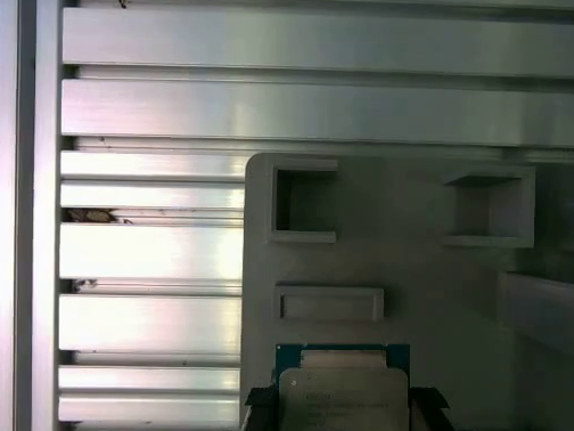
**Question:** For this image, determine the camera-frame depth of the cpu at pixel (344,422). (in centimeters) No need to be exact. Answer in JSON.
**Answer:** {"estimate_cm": 14}

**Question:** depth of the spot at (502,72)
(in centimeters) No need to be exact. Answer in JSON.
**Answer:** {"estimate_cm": 25}

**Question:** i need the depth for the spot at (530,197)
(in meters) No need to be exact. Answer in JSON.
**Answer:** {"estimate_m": 0.20}

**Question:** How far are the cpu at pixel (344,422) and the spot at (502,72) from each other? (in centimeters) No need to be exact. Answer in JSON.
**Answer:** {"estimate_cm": 21}

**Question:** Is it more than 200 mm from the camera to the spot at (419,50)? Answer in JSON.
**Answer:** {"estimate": true}

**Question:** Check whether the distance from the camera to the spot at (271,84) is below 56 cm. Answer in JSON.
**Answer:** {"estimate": true}

